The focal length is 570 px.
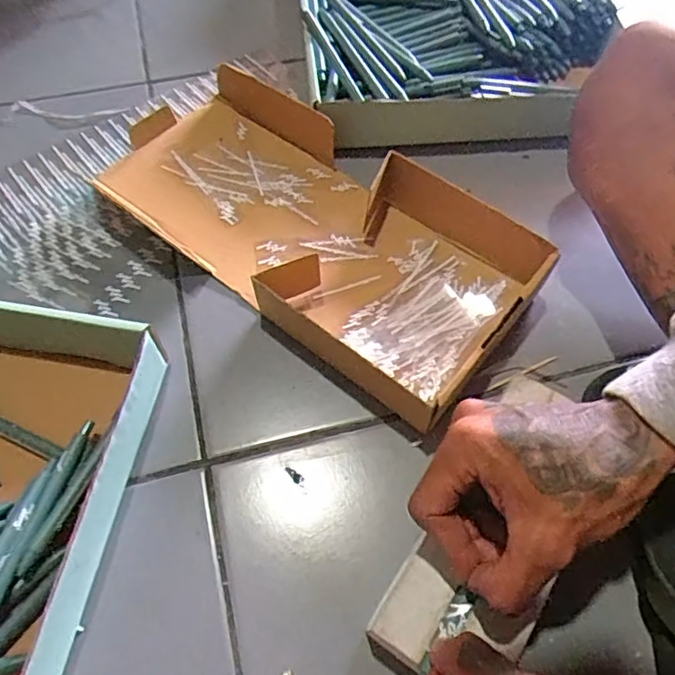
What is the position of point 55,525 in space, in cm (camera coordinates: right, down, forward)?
(-17.0, 11.4, 34.7)

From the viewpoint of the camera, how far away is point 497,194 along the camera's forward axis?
505 millimetres

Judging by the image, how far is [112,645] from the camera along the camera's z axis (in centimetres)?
33.0

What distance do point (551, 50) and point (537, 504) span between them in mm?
465

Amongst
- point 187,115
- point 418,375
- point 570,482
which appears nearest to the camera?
point 570,482

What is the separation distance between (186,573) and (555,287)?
0.336 metres

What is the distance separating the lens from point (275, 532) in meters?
0.365

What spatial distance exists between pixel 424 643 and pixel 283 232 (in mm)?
319

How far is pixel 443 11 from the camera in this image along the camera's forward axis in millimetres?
570

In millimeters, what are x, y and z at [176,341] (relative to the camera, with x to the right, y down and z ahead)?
(-121, 3, 431)

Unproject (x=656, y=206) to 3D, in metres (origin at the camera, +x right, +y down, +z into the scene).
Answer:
(0.198, -0.081, 0.355)

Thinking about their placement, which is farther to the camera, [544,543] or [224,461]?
[224,461]

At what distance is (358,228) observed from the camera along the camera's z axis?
1.577 feet

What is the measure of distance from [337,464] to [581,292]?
23.4 centimetres

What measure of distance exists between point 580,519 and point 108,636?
270 mm

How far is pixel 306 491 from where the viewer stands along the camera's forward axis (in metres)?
0.377

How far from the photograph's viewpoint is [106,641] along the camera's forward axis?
0.331 metres

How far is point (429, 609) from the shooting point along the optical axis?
0.307 meters

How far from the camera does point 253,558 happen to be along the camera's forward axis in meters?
0.357

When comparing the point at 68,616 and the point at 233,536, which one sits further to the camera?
the point at 233,536

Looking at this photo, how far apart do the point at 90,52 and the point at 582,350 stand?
2.188ft

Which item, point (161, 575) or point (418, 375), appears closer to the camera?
point (161, 575)

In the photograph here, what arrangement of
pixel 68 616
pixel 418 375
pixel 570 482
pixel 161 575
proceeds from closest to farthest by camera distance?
pixel 570 482, pixel 68 616, pixel 161 575, pixel 418 375
